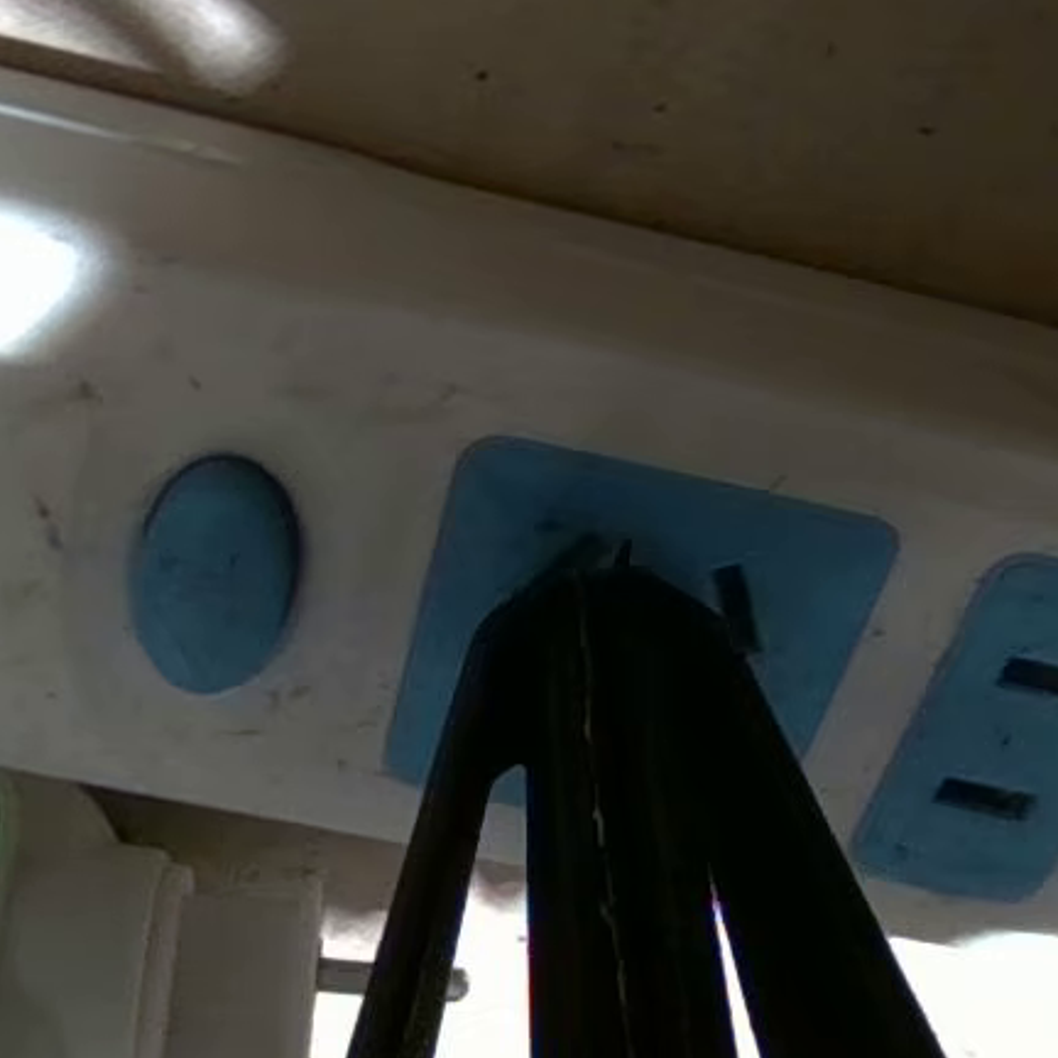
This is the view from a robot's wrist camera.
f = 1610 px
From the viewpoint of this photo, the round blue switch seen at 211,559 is 125 millimeters away.
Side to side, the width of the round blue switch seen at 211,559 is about 13 millimeters.
